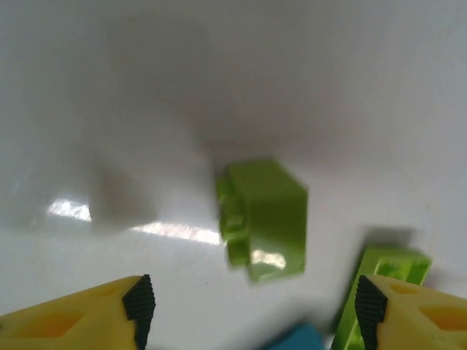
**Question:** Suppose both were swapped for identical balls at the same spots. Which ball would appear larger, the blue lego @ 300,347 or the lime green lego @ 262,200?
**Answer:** The lime green lego

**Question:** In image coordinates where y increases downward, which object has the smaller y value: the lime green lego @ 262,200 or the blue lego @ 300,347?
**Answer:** The lime green lego

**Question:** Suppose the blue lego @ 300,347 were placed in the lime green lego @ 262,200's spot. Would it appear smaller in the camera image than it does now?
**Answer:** No

